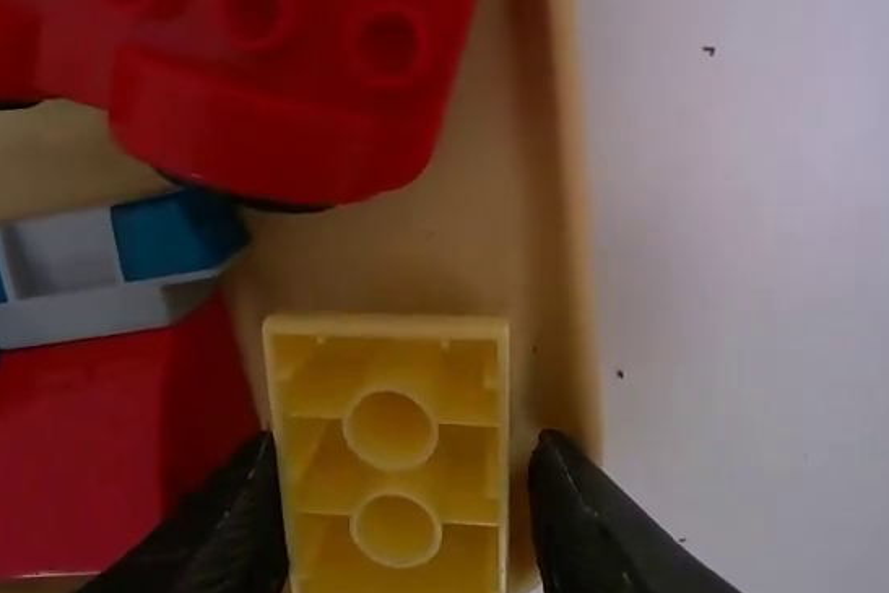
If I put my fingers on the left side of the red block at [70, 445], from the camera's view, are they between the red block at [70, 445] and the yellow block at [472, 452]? No
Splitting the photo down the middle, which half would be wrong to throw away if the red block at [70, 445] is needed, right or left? Left
